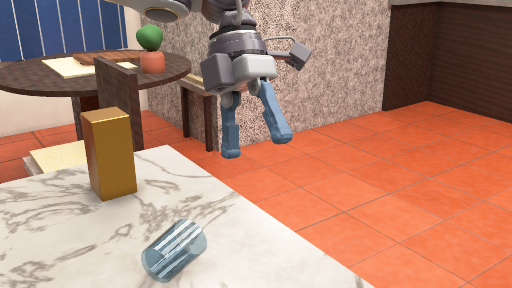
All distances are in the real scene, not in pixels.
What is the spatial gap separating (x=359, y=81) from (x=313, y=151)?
3.243 feet

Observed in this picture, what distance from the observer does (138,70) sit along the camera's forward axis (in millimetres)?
2646

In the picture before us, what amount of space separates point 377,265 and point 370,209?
0.532 meters

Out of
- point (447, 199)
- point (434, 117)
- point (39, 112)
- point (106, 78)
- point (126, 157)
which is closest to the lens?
point (126, 157)

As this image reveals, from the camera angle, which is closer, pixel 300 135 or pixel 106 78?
pixel 106 78

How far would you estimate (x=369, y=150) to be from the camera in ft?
11.565

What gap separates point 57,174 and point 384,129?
3.195 m

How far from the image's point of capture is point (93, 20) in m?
3.915

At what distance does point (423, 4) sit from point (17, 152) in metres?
3.569

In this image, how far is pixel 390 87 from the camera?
433.1 cm

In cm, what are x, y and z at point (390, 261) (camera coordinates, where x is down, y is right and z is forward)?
(55.1, 63.1, 224.6)

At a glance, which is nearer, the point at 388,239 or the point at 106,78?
the point at 106,78

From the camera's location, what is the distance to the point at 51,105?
13.064 ft

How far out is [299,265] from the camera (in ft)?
2.656

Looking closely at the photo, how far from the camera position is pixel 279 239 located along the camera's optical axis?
2.901 ft

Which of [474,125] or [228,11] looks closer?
[228,11]

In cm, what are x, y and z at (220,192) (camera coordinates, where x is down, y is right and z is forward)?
(10.7, -7.9, 106.1)

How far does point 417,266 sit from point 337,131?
182.8 centimetres

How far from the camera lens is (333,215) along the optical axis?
264.7 cm

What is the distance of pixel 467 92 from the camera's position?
433.9cm

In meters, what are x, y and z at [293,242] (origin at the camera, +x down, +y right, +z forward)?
(0.180, 0.068, 0.875)

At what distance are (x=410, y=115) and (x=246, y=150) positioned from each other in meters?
1.664

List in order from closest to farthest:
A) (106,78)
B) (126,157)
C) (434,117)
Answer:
1. (126,157)
2. (106,78)
3. (434,117)
